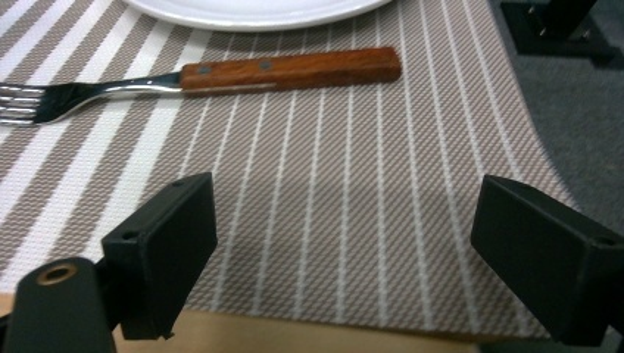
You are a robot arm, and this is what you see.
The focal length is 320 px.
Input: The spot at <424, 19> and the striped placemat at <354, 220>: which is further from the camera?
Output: The spot at <424, 19> sits farther back.
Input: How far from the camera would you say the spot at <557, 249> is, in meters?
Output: Approximately 0.066 m.
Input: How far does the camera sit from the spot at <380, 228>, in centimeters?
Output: Roughly 11.1 cm.
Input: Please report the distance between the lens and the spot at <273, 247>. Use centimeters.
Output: Around 10.8 cm.
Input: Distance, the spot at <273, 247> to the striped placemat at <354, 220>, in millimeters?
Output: It's about 29 mm.
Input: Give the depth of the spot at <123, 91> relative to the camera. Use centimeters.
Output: It's 14.4 cm away.
